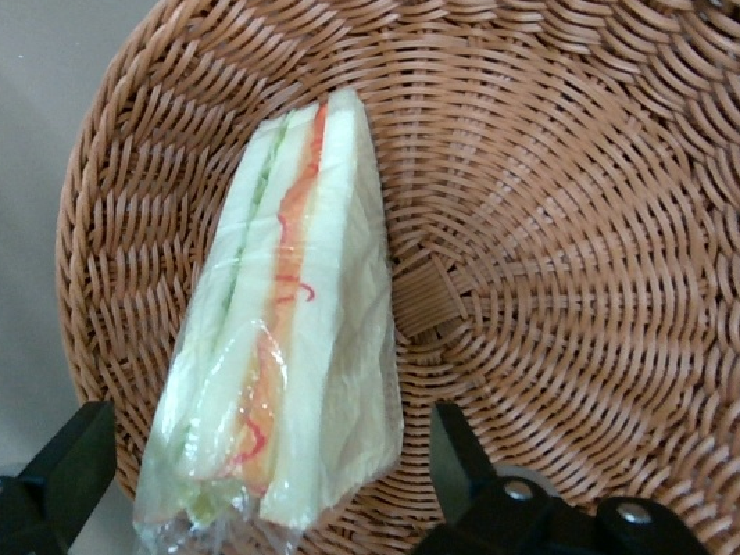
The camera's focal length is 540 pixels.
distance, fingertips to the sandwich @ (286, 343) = 0.029 m
